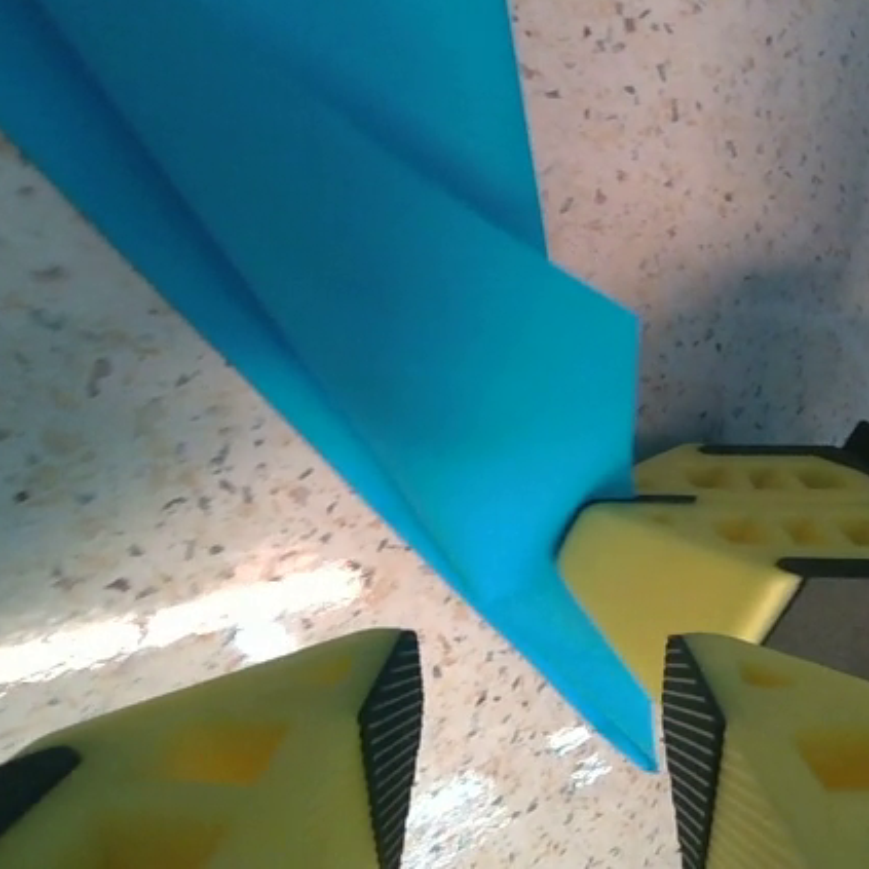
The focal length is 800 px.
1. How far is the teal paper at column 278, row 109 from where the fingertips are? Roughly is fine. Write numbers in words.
Three inches.
